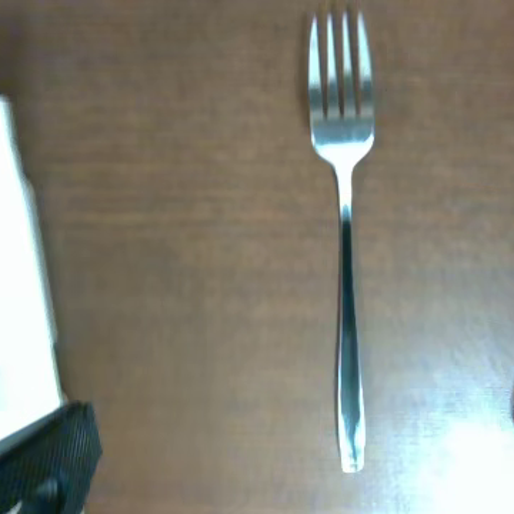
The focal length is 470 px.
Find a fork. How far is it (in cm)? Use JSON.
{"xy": [341, 120], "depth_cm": 19.2}
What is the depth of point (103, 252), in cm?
21.3
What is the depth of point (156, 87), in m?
0.198
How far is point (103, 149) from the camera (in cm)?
20.3
